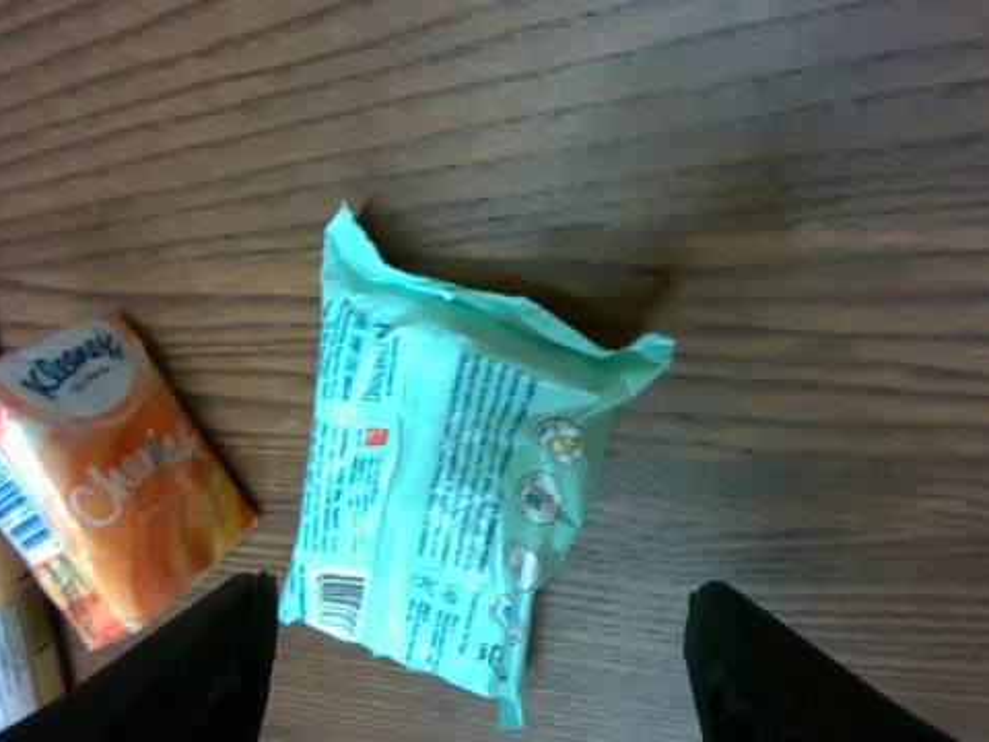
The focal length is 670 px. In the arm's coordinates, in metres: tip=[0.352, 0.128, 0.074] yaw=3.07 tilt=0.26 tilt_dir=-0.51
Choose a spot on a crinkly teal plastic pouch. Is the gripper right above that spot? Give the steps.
Crinkly teal plastic pouch: pixel (468, 394)
Going straight down, the gripper lands at: (543, 451)
Error right in the picture: about -0.016 m
Error up in the picture: about 0.013 m
Picture right, in the arm's axes = (cos(yaw), sin(yaw)) = (cos(3.07), sin(3.07)) = (-0.997, 0.072)
Picture up, in the arm's axes = (-sin(yaw), cos(yaw)) = (-0.072, -0.997)
Move = error right * picture right + error up * picture up = -0.016 * (-0.997, 0.072) + 0.013 * (-0.072, -0.997) = (0.015, -0.014) m
New position = tip + move = (0.352, 0.128) + (0.015, -0.014) = (0.367, 0.114) m
Distance to move = sqrt(0.015^2 + (-0.014)^2) = 0.021 m
Lined up (within 0.02 m)? 0.021 >= 0.02, so no
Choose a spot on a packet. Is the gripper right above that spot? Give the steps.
Packet: pixel (60, 425)
Going straight down, the gripper lands at: (543, 451)
Error right in the picture: about -0.115 m
Error up in the picture: about 0.000 m
Picture right, in the arm's axes = (cos(yaw), sin(yaw)) = (cos(3.07), sin(3.07)) = (-0.997, 0.072)
Picture up, in the arm's axes = (-sin(yaw), cos(yaw)) = (-0.072, -0.997)
Move = error right * picture right + error up * picture up = -0.115 * (-0.997, 0.072) + 0.000 * (-0.072, -0.997) = (0.115, -0.008) m
New position = tip + move = (0.352, 0.128) + (0.115, -0.008) = (0.467, 0.120) m
Distance to move = sqrt(0.115^2 + (-0.008)^2) = 0.115 m
Lined up (within 0.02 m)? 0.115 >= 0.02, so no
